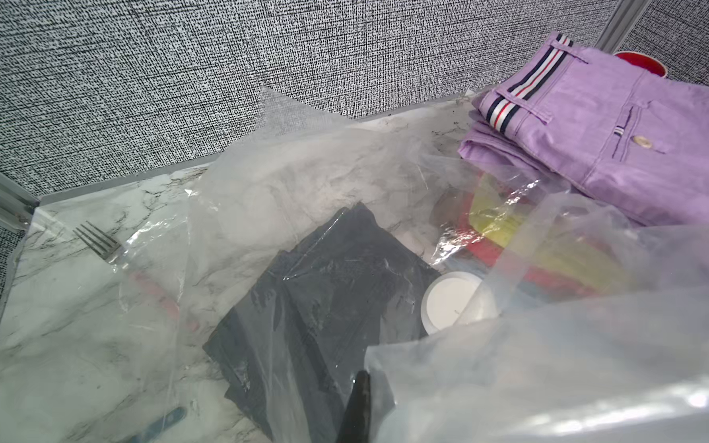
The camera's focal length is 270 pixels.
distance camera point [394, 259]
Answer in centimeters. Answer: 31.7 cm
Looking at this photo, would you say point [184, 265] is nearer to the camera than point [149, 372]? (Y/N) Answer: N
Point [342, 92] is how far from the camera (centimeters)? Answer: 49.8 cm
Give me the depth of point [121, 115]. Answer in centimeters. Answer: 40.5 cm
